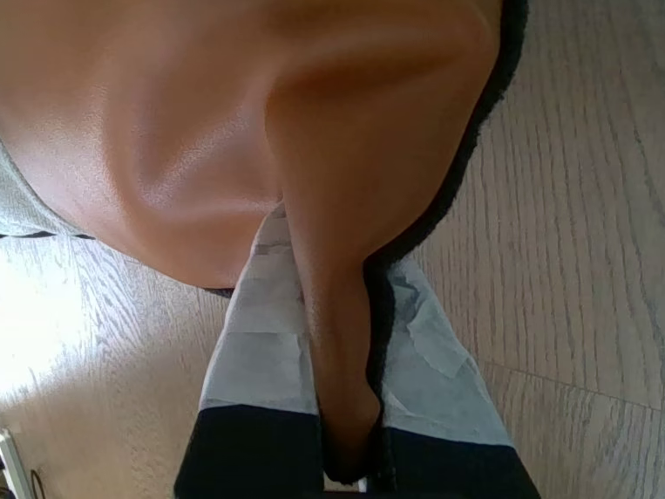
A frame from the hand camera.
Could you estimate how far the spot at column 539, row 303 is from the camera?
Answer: 0.322 m
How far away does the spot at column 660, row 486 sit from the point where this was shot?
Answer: 0.313 m
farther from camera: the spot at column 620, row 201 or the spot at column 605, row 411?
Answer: the spot at column 605, row 411
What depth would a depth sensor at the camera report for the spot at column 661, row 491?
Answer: 0.313 m
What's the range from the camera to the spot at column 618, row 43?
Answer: 0.254 m
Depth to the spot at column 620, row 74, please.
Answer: 0.257 m
